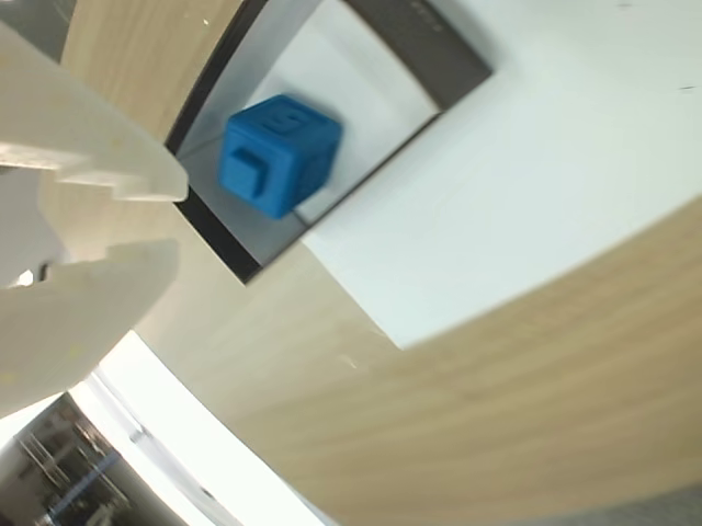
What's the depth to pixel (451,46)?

21.9 centimeters

